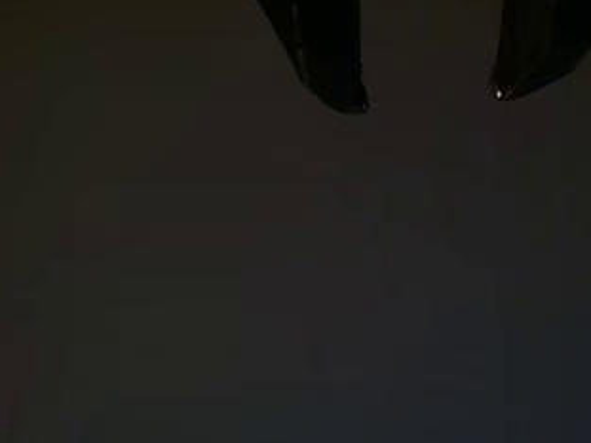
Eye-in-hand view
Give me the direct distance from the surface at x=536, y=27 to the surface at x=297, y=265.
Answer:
The surface at x=536, y=27 and the surface at x=297, y=265 sit about 0.233 metres from each other.
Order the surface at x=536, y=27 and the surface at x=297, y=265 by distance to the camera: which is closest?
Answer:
In the comparison between the surface at x=536, y=27 and the surface at x=297, y=265, the closer to the camera is the surface at x=536, y=27.
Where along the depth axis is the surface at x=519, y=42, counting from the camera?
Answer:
Along the camera's viewing axis, the surface at x=519, y=42 is 0.091 metres out.
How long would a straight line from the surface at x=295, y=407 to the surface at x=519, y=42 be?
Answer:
Straight-line distance, the surface at x=295, y=407 to the surface at x=519, y=42: 0.212 metres.
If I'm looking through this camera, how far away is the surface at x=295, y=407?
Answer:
Looking through the camera, the surface at x=295, y=407 is about 0.281 metres away.
